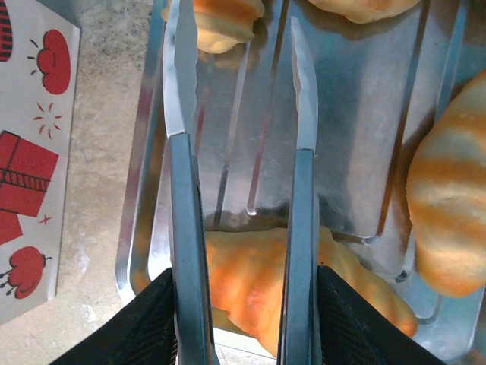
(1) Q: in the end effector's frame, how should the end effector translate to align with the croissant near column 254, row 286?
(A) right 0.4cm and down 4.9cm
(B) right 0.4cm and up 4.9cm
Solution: (A)
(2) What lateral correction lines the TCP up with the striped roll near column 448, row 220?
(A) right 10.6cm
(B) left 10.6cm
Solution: (A)
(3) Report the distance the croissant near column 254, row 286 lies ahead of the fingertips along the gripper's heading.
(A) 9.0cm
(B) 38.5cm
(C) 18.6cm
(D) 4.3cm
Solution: (D)
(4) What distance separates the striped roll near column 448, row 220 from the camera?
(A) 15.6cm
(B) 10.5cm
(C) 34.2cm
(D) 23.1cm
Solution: (A)
